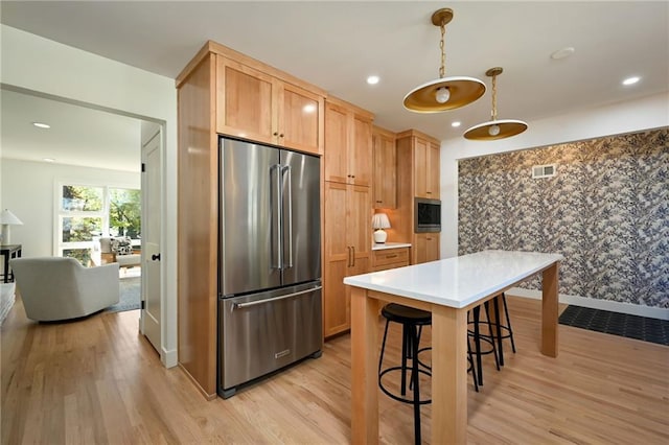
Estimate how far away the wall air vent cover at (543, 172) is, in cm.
445.7
